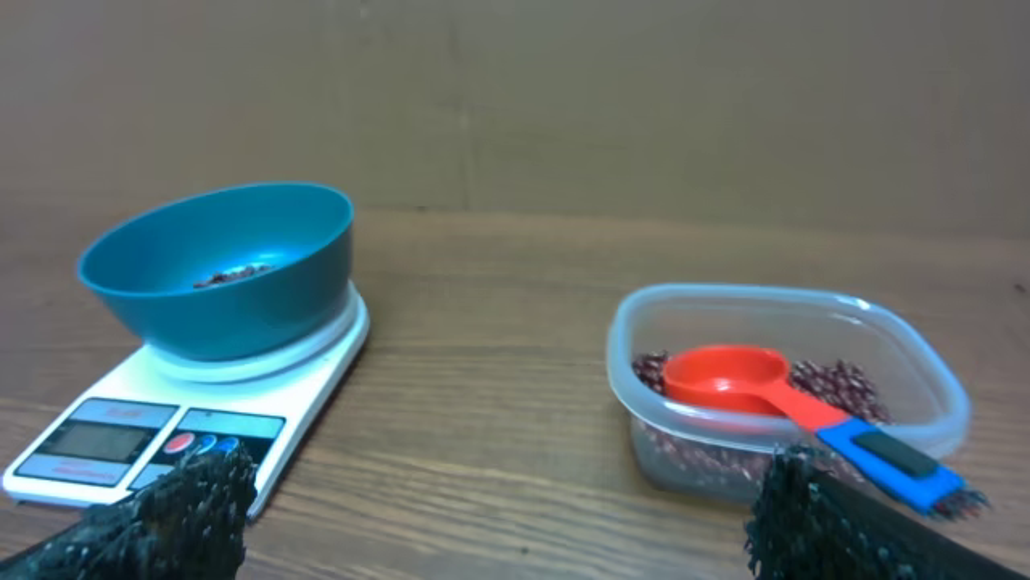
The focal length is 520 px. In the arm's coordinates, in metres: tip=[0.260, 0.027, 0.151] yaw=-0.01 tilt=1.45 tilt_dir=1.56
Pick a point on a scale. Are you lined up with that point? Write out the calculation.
Scale: at (173, 405)
Going straight down, the gripper lands: below the image
Gap right in the image ≈ -0.215 m
Gap up in the image ≈ 0.175 m
Image right, in the arm's axes = (cos(yaw), sin(yaw)) = (cos(-0.01), sin(-0.01)) = (1.000, -0.010)
Image up, in the arm's axes = (-sin(yaw), cos(yaw)) = (0.010, 1.000)
Move = gap right × image right + gap up × image up = -0.215 × (1.000, -0.010) + 0.175 × (0.010, 1.000) = (-0.213, 0.177) m
New position = tip + move = (0.260, 0.027) + (-0.213, 0.177) = (0.047, 0.204) m
Length of the move = √((-0.213)² + 0.177²) = 0.277 m
Lined up (within 0.02 m)? 0.277 ≥ 0.02, so no
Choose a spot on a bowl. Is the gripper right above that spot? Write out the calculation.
Bowl: at (263, 224)
Going straight down, the gripper lands: below the image
Gap right in the image ≈ -0.206 m
Gap up in the image ≈ 0.327 m
Image right, in the arm's axes = (cos(yaw), sin(yaw)) = (cos(-0.01), sin(-0.01)) = (1.000, -0.010)
Image up, in the arm's axes = (-sin(yaw), cos(yaw)) = (0.010, 1.000)
Move = gap right × image right + gap up × image up = -0.206 × (1.000, -0.010) + 0.327 × (0.010, 1.000) = (-0.203, 0.329) m
New position = tip + move = (0.260, 0.027) + (-0.203, 0.329) = (0.057, 0.356) m
Length of the move = √((-0.203)² + 0.329²) = 0.387 m
Lined up (within 0.02 m)? 0.387 ≥ 0.02, so no
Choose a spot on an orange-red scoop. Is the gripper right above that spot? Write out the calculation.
Orange-red scoop: at (728, 377)
Going straight down, the gripper lands: below the image
Gap right in the image ≈ 0.123 m
Gap up in the image ≈ 0.169 m
Image right, in the arm's axes = (cos(yaw), sin(yaw)) = (cos(-0.01), sin(-0.01)) = (1.000, -0.010)
Image up, in the arm's axes = (-sin(yaw), cos(yaw)) = (0.010, 1.000)
Move = gap right × image right + gap up × image up = 0.123 × (1.000, -0.010) + 0.169 × (0.010, 1.000) = (0.125, 0.168) m
New position = tip + move = (0.260, 0.027) + (0.125, 0.168) = (0.385, 0.195) m
Length of the move = √(0.125² + 0.168²) = 0.209 m
Lined up (within 0.02 m)? 0.209 ≥ 0.02, so no
